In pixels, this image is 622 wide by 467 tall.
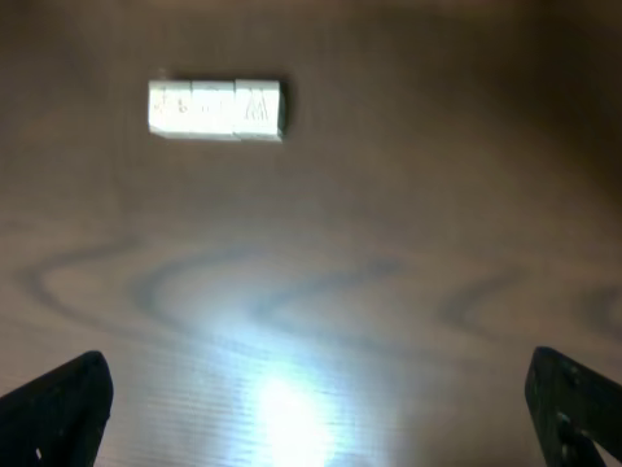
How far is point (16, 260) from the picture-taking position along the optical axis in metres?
0.334

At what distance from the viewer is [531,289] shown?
0.296 m

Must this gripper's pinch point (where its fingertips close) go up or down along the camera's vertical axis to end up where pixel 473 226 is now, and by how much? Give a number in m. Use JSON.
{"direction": "up", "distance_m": 0.039}

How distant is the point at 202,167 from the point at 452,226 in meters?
0.188

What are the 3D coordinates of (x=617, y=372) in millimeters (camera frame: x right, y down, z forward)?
(215, 98, 292)

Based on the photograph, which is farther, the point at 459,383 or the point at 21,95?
the point at 21,95

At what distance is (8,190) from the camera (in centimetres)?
33.2

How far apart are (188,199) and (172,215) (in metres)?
0.018

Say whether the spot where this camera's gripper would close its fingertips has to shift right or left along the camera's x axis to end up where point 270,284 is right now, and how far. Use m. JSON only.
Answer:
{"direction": "left", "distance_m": 0.030}

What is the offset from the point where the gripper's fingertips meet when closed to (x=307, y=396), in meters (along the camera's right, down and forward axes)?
(-0.002, 0.087, 0.220)

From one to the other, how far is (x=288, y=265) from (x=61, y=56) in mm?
240

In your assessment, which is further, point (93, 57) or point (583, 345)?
point (93, 57)

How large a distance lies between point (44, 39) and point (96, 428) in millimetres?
343

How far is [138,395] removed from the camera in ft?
1.077

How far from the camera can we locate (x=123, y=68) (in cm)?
31.9

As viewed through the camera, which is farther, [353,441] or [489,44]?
[353,441]

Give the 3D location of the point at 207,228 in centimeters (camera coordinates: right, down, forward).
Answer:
(-7.8, -0.3, 31.7)

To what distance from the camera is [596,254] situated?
29.1cm

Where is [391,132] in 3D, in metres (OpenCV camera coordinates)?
(0.058, -0.072, 0.301)

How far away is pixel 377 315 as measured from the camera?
307 millimetres

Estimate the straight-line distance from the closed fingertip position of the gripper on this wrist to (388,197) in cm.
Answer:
22.4

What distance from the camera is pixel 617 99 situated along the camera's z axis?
11.23 inches

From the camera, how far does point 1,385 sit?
0.340 m

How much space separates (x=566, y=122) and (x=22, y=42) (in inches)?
16.24

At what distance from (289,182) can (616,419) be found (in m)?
0.260
